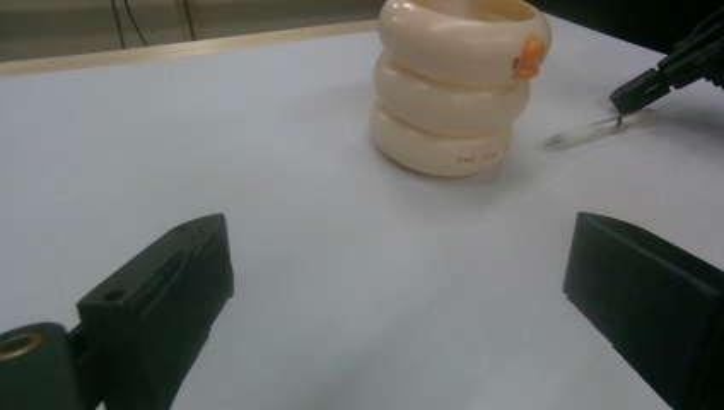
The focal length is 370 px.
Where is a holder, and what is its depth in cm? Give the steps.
Location: (456, 84)
Edge pixels: (374, 79), (527, 92)
Span in the image = √((527 − 374)² + (92 − 79)²) = 154 px
Actual span ≈ 9.4 cm
Depth = focal length × actual span / span in the image = 370 × 9.4 / 154 = 22.6 cm
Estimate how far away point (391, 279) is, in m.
0.19
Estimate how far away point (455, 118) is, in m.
0.22
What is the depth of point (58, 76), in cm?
31.0
